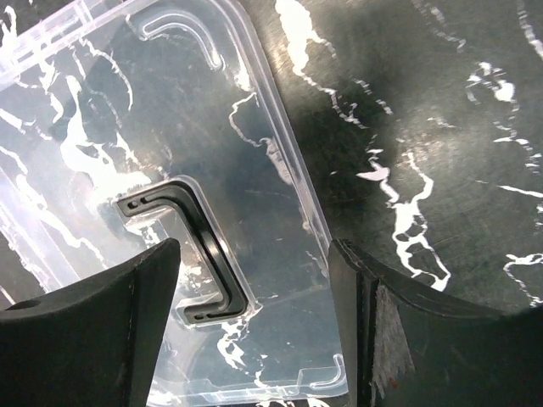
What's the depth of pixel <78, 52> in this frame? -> 15.3 centimetres
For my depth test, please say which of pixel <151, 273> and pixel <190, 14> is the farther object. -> Pixel <190, 14>
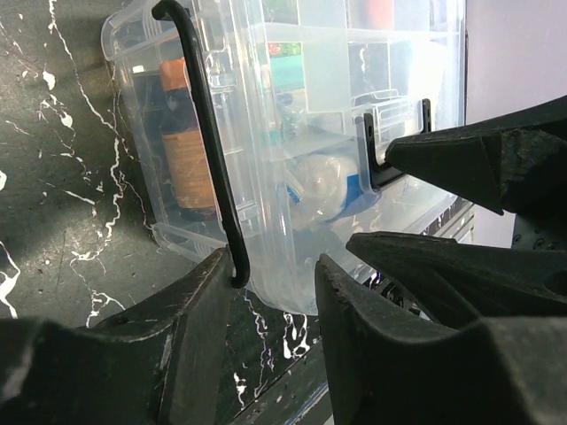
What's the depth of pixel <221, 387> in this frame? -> 30.7 centimetres
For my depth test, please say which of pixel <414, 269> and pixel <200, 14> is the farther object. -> Pixel <414, 269>
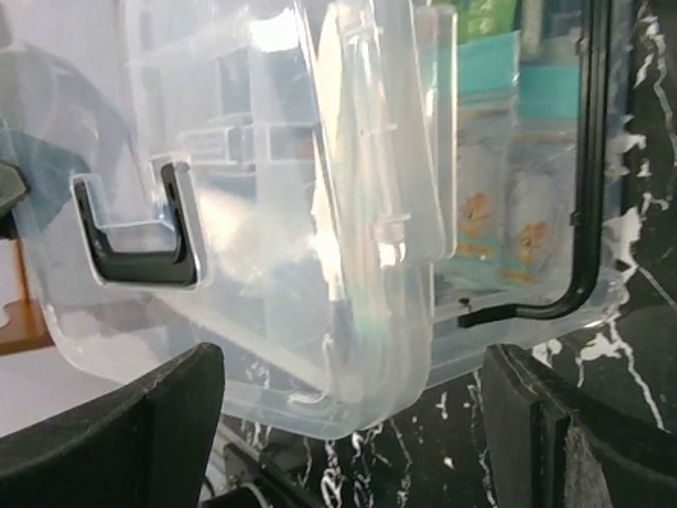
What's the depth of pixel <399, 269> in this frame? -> 15.6 centimetres
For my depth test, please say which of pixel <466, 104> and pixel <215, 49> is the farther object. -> Pixel <466, 104>
